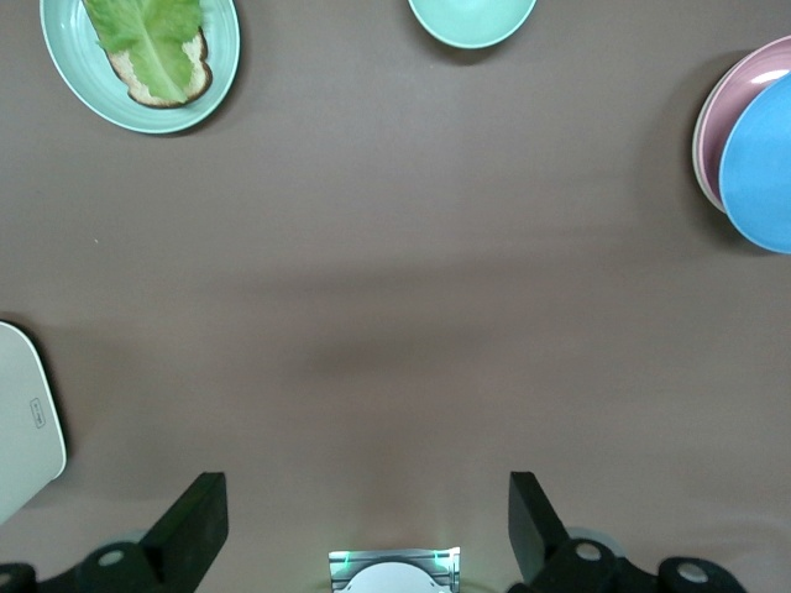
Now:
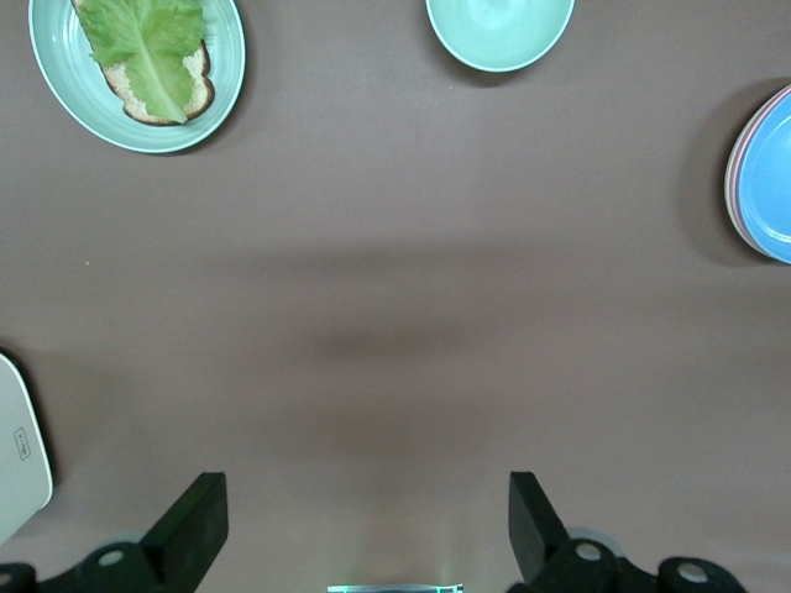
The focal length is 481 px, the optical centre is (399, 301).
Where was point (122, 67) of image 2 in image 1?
[127, 53]
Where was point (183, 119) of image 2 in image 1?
[184, 99]
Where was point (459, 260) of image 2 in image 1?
[444, 229]
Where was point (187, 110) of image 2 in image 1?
[187, 92]
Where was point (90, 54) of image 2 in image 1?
[97, 42]
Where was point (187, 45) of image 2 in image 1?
[185, 31]
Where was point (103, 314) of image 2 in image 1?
[111, 289]
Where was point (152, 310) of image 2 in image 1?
[157, 284]
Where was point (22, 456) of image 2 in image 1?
[38, 425]
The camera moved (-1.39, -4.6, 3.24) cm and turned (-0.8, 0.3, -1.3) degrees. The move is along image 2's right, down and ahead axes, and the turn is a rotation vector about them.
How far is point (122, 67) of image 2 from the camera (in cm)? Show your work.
Match in image 1: (127, 53)
Lens distortion: small
Corrected for the turn = (127, 53) rotated by (0.8, -0.3, 1.3) degrees = (127, 37)
Disparity in y = 37 − 67 = -30 px
Pixels from centre = 37 − 301 = -264 px
Depth = (focal length × move down − pixels from centre × move ahead) / disparity = (481 × (-4.6) − (-264) × 3.24) / (-30) = (-2212.6 − (-855.36)) / (-30) = -1357.24 / (-30) = 45.2 cm
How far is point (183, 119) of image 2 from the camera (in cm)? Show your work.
Match in image 1: (184, 99)
Lens distortion: small
Corrected for the turn = (184, 99) rotated by (0.8, -0.3, 1.3) degrees = (184, 86)
Disparity in y = 86 − 119 = -33 px
Pixels from centre = 86 − 301 = -215 px
Depth = (focal length × move down − pixels from centre × move ahead) / disparity = (481 × (-4.6) − (-215) × 3.24) / (-33) = (-2212.6 − (-696.6)) / (-33) = -1516 / (-33) = 45.9 cm
